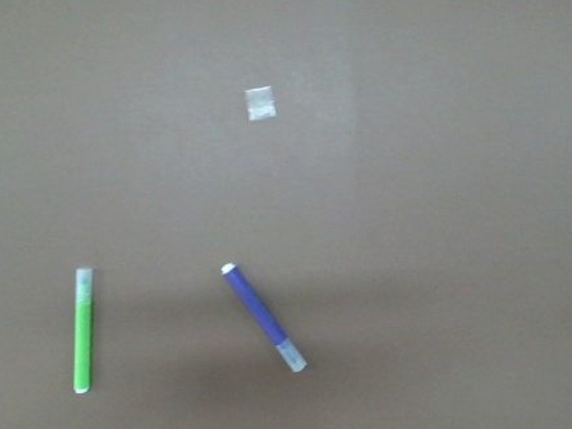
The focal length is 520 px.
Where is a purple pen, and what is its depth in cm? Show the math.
Pixel: (230, 270)
Endpoints: (225, 264), (302, 369)
Size in the image = √((302 - 225)² + (369 - 264)²) = 130 px
Actual size ≈ 13.5 cm
Distance = focal length × actual size / size in the image = 520 × 13.5 / 130 = 54.0 cm
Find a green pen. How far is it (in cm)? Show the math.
Pixel: (82, 274)
Endpoints: (81, 392), (84, 269)
Size in the image = √((84 - 81)² + (392 - 269)²) = 123 px
Actual size ≈ 13.1 cm
Distance = focal length × actual size / size in the image = 520 × 13.1 / 123 = 55.4 cm
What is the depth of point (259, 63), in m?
0.50
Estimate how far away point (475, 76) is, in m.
0.50
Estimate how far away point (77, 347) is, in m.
0.54
